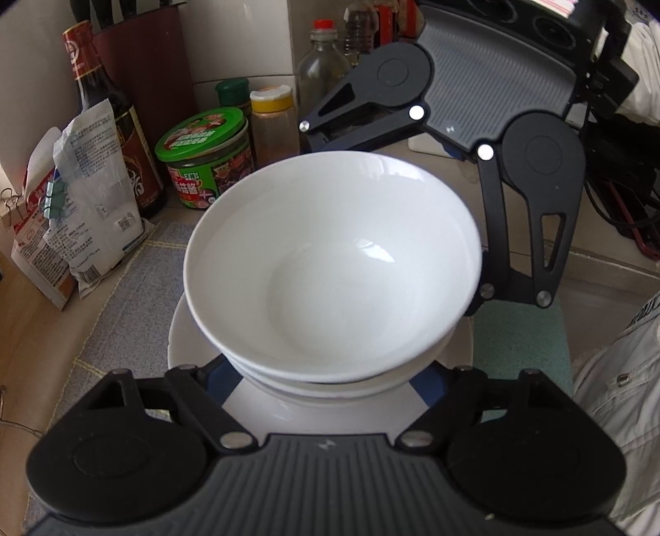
1. I'd like the distance from the camera to the green-lidded jar seen at [206, 157]. Give it in cm. Write "NOT_FOUND" for anything that's not in the picture.
26.5 centimeters
2. Depth estimate for the spot at pixel [159, 313], please. Give it in cm.
23.2 centimeters
3. Find a grey mat and give the pixel. Write "NOT_FOUND" for anything that's not in the picture.
[124, 297]
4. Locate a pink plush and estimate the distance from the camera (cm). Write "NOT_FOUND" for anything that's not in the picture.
NOT_FOUND
5. Kindly provide the distance between the spot at pixel [97, 271] and the spot at pixel [352, 330]. Give it in cm.
27.1 centimeters
6. What is the distance between the camera and the white plate seen at [186, 330] (cm)? Write "NOT_FOUND" for anything that's not in the picture.
17.4 centimeters
